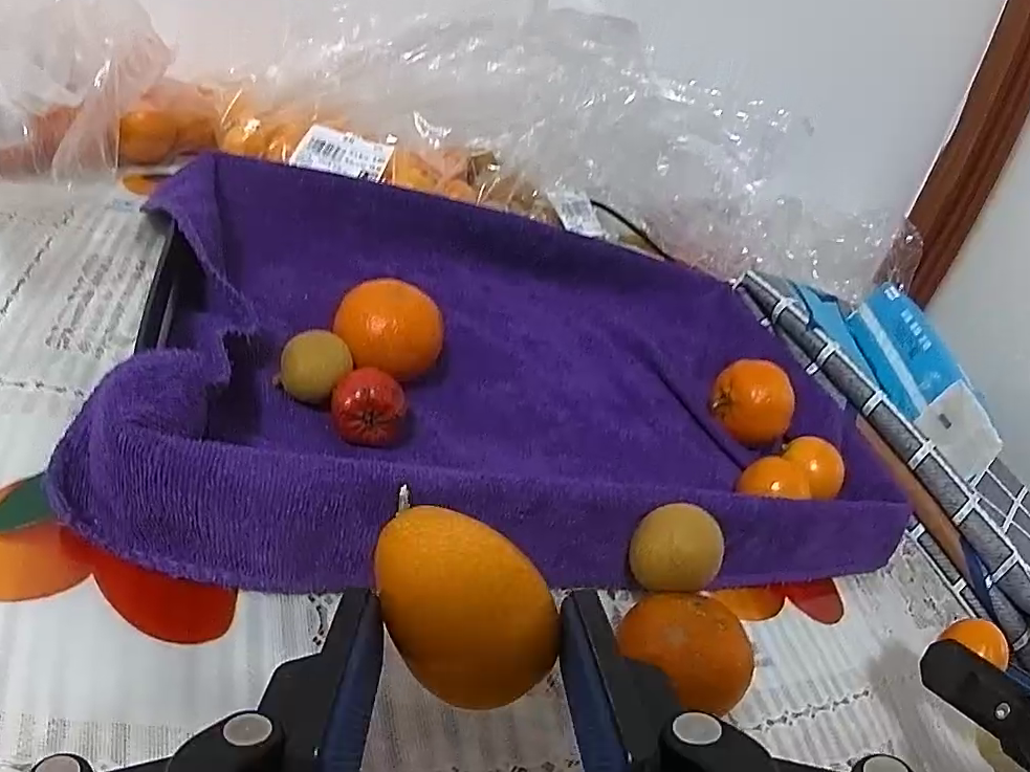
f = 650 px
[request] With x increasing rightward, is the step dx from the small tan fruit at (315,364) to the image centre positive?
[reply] yes
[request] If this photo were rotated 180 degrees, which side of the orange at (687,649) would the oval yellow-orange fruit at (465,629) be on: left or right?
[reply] right
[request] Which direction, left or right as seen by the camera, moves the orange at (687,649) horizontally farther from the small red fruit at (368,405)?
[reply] right
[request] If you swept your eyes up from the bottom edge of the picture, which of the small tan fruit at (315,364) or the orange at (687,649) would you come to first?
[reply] the orange
